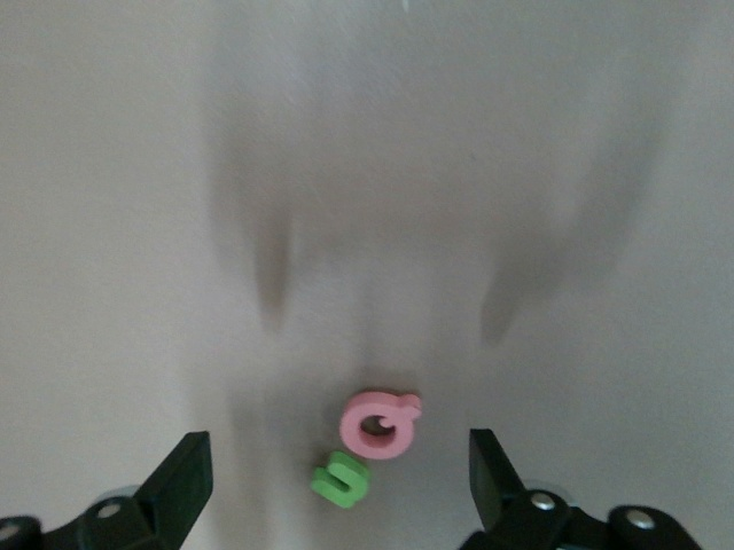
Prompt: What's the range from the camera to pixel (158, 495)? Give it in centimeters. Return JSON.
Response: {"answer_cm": 11.4}

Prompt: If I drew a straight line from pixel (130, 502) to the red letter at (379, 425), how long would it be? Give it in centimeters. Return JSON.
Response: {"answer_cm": 12.3}

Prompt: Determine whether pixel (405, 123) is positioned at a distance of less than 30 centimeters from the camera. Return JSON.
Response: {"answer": true}

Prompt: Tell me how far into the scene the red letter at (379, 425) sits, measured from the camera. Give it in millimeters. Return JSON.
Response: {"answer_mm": 212}

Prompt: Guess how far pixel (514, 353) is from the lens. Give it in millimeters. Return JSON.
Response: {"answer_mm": 191}

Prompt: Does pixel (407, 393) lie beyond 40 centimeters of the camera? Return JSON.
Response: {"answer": false}

